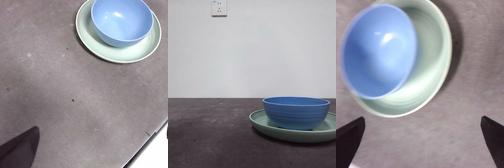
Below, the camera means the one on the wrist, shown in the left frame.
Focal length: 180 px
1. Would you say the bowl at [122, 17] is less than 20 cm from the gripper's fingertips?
no
